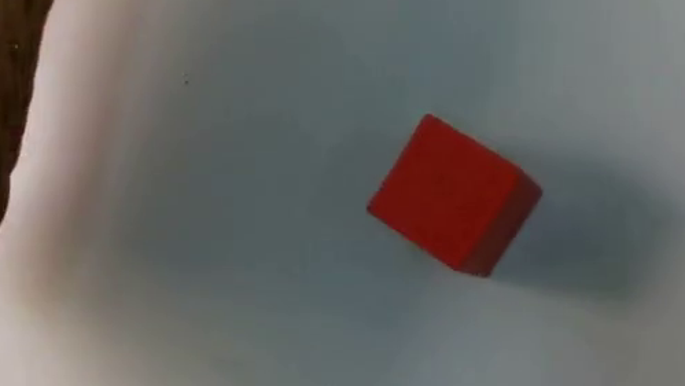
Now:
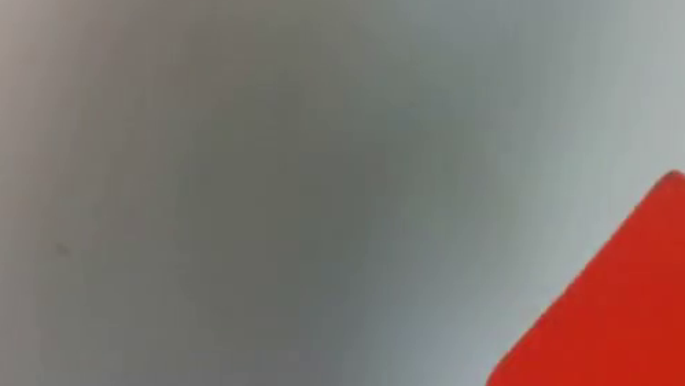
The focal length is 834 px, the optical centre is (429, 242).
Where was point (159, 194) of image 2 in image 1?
[231, 38]
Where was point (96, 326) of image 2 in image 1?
[201, 129]
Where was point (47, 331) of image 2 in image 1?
[174, 137]
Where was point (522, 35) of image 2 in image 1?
out of view
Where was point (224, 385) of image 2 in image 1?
[276, 158]
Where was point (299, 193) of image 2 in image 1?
[312, 20]
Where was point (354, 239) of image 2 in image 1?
[349, 45]
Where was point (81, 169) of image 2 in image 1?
[188, 31]
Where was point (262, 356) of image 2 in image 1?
[298, 135]
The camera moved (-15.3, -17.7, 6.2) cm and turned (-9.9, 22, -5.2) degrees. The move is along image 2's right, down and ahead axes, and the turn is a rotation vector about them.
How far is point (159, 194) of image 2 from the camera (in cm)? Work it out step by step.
Match in image 1: (231, 38)
Lens distortion: small
Without the rotation = (231, 38) rotated by (9.9, -22, 5.2) degrees = (-159, -223)
Shift in y = -223 - 194 = -417 px
Pixels from centre = -223 - 242 = -465 px
Depth = (focal length × move down - pixels from centre × move ahead) / shift = (834 × (-17.7) - (-465) × 6.2) / (-417) = (-14761.8 - (-2883)) / (-417) = -11878.8 / (-417) = 28.5 cm
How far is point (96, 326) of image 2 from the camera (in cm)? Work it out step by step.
Match in image 1: (201, 129)
Lens distortion: small
Without the rotation = (201, 129) rotated by (9.9, -22, 5.2) degrees = (-206, -110)
Shift in y = -110 - 326 = -436 px
Pixels from centre = -110 - 242 = -352 px
Depth = (focal length × move down - pixels from centre × move ahead) / shift = (834 × (-17.7) - (-352) × 6.2) / (-436) = (-14761.8 - (-2182.4)) / (-436) = -12579.4 / (-436) = 28.9 cm
